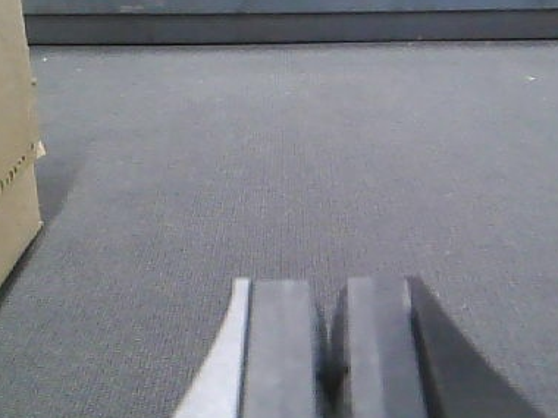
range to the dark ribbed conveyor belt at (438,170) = 56.6 centimetres.
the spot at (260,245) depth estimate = 47.4 centimetres.
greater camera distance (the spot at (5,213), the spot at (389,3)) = The spot at (389,3).
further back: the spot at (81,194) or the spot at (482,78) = The spot at (482,78).
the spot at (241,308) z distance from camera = 10.6 centimetres.
